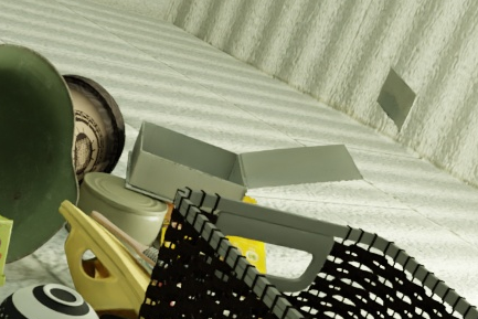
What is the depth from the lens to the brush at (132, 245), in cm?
117.0
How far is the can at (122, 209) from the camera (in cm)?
140.2
